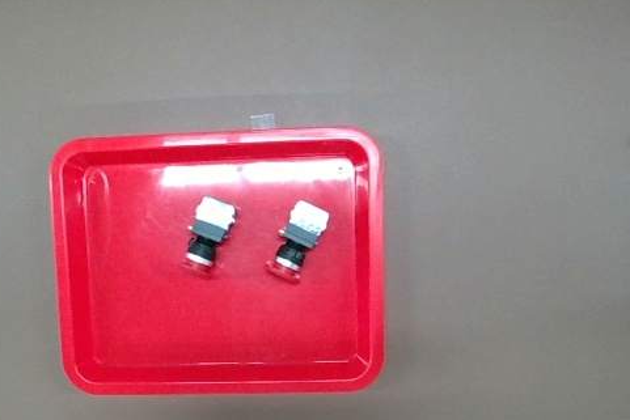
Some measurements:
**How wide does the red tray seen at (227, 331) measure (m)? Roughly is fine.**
0.33

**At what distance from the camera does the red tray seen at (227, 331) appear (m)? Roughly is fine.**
0.54

